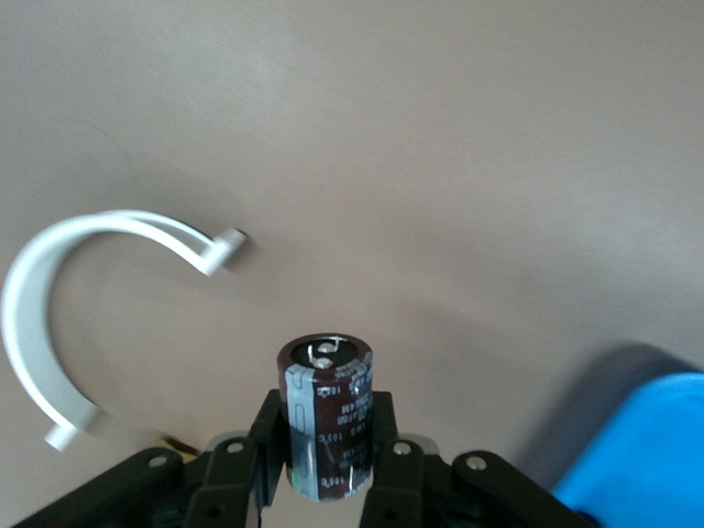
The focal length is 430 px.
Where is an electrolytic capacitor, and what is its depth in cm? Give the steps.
Position in the image: (326, 418)
Opposite edges: (325, 333), (325, 499)
Apparent size = 499 - 333 = 166 px
True size: about 5.2 cm
Depth = focal length * true size / apparent size = 430 * 5.2 / 166 = 13.5 cm
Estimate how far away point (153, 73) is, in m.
0.247
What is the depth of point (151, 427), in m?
0.307
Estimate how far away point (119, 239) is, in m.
0.274
